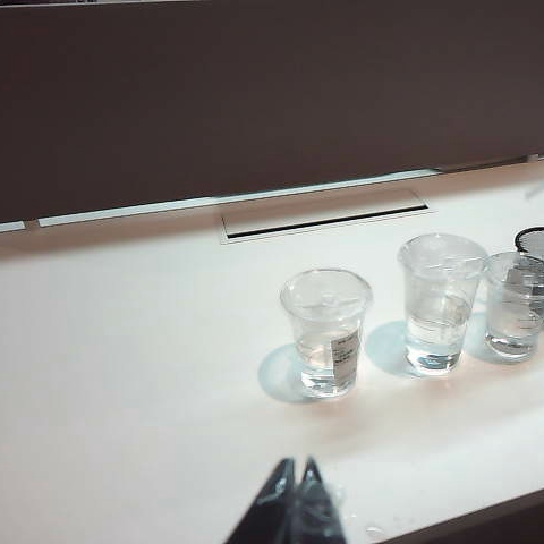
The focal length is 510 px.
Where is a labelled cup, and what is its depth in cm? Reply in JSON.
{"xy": [328, 300], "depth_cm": 52.4}
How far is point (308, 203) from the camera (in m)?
0.990
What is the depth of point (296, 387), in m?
0.590
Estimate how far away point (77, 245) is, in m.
0.858
